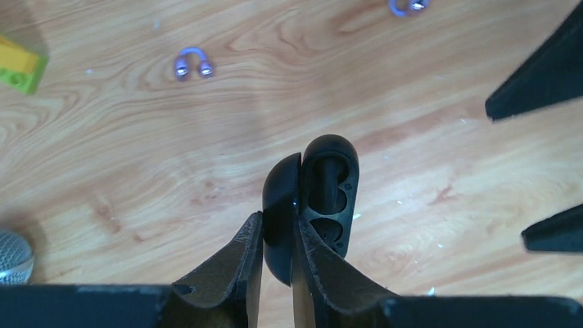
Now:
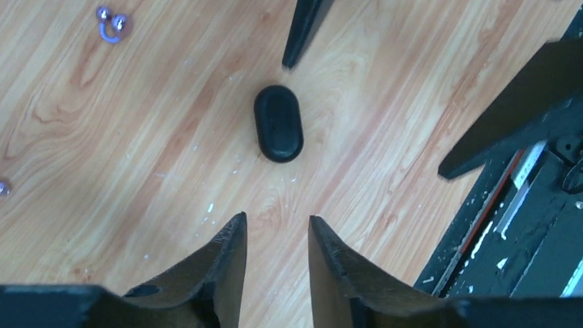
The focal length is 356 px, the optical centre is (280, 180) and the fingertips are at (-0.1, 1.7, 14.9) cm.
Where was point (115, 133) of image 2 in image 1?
[331, 94]
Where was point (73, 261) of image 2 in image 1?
[211, 174]
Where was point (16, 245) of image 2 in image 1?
[180, 126]
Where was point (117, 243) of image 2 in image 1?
[258, 187]
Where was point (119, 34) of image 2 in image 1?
[409, 11]
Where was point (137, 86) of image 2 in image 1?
[382, 68]
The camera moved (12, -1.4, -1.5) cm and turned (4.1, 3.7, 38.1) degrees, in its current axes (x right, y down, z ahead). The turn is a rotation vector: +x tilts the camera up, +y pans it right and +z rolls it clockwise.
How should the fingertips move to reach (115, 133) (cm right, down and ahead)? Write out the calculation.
Match in image 1: (331, 94)
Lens distortion: small
Without the rotation = (331, 94) rotated by (-4.1, -3.7, -38.1) degrees = (254, 113)
Disparity in x = 254 − 115 = 139 px
Pixels from centre = 254 − 280 = -26 px
Depth = (focal length × move right − pixels from centre × move ahead) ÷ disparity = (356 × 12 − (-26) × (-1.5)) ÷ 139 = (4272 − 39) ÷ 139 = 4233 ÷ 139 = 30.5 cm
Right of the camera = (x − centre x) × depth ÷ focal length = (115 − 280) × 30.5 ÷ 356 = -14.1 cm
Down from the camera = (y − centre y) × depth ÷ focal length = (133 − 180) × 30.5 ÷ 356 = -4.0 cm
From the fingertips = (right, down, depth) − fingertips = (-14.1, -4.0, 30.5) − (-0.1, 1.7, 14.9) = (-14.0, -5.7, 15.6) cm
Is that point where the fingertips would close? no
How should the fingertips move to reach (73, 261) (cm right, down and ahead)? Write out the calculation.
Match in image 1: (211, 174)
Lens distortion: small
Without the rotation = (211, 174) rotated by (-4.1, -3.7, -38.1) degrees = (208, 250)
Disparity in x = 208 − 73 = 135 px
Pixels from centre = 208 − 280 = -72 px
Depth = (focal length × move right − pixels from centre × move ahead) ÷ disparity = (356 × 12 − (-72) × (-1.5)) ÷ 135 = (4272 − 108) ÷ 135 = 4164 ÷ 135 = 30.8 cm
Right of the camera ≈ -18.2 cm
Down from the camera ≈ 7.1 cm
From the fingertips = (right, down, depth) − fingertips = (-18.2, 7.1, 30.8) − (-0.1, 1.7, 14.9) = (-18.1, 5.4, 15.9) cm
Is that point where the fingertips would close? no
